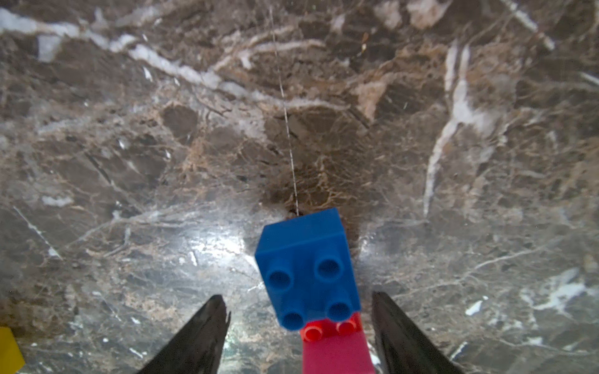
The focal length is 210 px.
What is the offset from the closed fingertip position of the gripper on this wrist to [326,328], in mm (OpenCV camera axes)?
(13, 14, 6)

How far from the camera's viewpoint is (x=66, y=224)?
113 millimetres

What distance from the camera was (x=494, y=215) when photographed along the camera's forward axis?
106 millimetres

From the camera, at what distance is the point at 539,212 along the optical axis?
10.5 cm

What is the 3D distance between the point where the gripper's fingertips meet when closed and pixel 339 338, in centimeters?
2.7

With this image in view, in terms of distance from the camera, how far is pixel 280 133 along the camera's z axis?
9.7cm

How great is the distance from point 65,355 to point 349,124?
0.760 ft

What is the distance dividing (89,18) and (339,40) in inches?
4.02

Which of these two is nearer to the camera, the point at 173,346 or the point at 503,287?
the point at 173,346

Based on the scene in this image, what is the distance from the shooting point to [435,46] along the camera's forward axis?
3.35 inches

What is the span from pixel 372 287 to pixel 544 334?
113 millimetres

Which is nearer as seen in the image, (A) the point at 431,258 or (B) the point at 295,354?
(A) the point at 431,258

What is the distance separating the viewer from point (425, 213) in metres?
0.107

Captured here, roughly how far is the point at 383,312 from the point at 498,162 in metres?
0.084

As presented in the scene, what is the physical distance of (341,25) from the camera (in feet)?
0.275

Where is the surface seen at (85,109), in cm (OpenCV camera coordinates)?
(-9.7, -3.3, 9.6)

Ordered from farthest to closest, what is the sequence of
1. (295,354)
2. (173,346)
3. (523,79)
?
(295,354)
(523,79)
(173,346)

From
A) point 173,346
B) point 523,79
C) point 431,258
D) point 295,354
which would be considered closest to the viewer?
point 173,346

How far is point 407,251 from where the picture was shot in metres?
0.113

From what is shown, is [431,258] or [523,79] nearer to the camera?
[523,79]

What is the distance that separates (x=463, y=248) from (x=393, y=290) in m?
0.043

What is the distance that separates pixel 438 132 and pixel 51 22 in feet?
0.557

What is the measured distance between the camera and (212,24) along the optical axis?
85 mm

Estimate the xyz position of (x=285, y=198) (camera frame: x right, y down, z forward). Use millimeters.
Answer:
(-6, 6, 106)

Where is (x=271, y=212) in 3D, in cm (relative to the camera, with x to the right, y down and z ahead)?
(-1.4, 1.3, 10.9)

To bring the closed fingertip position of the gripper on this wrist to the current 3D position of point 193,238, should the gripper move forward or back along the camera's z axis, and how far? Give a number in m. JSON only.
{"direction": "forward", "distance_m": 0.019}

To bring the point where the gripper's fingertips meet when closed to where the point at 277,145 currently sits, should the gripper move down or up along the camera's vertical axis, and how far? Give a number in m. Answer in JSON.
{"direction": "up", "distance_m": 0.068}
